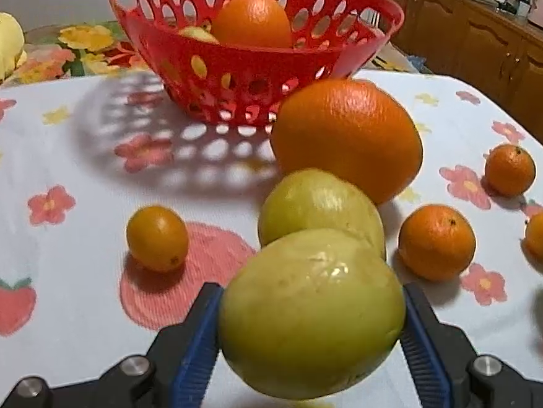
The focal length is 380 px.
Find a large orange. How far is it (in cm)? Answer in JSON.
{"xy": [345, 128], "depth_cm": 20.3}
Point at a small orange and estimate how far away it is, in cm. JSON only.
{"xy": [434, 235], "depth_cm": 19.9}
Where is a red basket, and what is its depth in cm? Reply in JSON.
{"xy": [221, 84], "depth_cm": 23.7}
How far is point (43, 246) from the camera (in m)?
0.18
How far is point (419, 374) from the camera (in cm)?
9.2
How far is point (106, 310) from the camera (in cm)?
16.3
